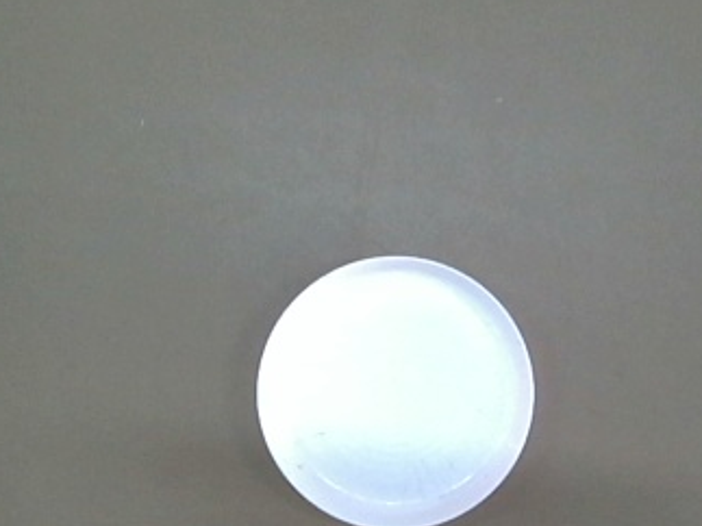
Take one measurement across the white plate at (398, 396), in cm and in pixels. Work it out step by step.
True size ≈ 18.4 cm
Edge pixels: (257, 394), (533, 394)
Size in the image = 533 - 257 = 276 px
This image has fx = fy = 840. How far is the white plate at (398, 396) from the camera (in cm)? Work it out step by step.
Depth = focal length × true size / size in the image = 840 × 18.4 / 276 = 56.0 cm
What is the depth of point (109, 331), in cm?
57.6
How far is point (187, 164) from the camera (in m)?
0.56
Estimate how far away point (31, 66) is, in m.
0.56
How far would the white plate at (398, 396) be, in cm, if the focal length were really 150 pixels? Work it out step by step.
Depth = focal length × true size / size in the image = 150 × 18.4 / 276 = 10.0 cm
